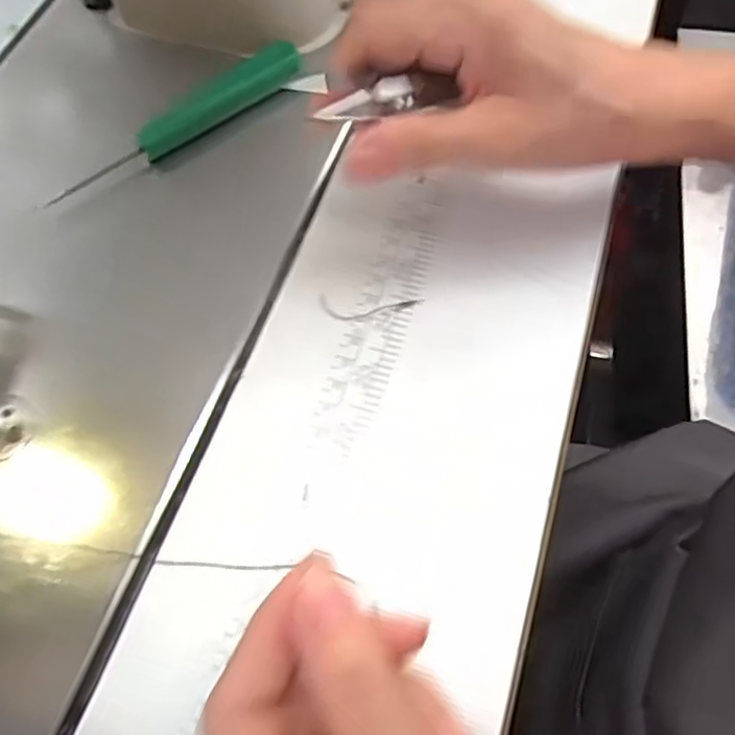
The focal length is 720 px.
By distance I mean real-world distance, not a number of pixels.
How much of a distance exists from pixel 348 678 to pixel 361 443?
0.11m

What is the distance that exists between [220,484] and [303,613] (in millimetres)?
91

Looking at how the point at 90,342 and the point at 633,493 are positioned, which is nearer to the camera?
the point at 90,342

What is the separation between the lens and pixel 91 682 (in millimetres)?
224

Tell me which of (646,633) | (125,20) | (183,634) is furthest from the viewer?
(125,20)

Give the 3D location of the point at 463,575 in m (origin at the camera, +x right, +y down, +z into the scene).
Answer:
(0.031, 0.068, 0.232)

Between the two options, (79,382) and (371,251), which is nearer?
(371,251)

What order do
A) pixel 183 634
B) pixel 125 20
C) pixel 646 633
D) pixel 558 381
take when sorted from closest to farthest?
pixel 183 634 → pixel 558 381 → pixel 646 633 → pixel 125 20

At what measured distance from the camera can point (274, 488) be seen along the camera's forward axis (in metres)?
0.25

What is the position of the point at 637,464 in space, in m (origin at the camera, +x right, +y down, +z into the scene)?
(0.156, 0.056, 0.413)

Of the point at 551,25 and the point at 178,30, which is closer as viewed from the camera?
the point at 551,25

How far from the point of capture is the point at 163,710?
0.699 ft

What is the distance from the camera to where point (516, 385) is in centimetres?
26.9

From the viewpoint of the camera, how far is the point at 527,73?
0.764 feet

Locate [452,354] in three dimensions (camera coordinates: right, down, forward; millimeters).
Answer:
(33, -5, 274)

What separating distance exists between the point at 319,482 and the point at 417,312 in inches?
3.10

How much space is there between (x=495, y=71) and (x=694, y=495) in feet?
0.84

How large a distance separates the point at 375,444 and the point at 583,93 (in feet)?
0.45

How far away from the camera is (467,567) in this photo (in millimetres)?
234

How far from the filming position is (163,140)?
31.6 cm

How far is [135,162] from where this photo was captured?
0.32m

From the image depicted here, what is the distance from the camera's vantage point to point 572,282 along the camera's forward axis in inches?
11.29

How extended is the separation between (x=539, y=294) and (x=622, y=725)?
0.19 m
